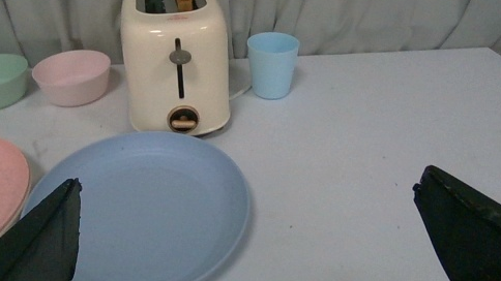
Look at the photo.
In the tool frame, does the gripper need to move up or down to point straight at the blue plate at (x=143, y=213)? Down
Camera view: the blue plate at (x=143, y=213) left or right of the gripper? Left
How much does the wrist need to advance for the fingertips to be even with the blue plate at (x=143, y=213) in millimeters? 234 mm
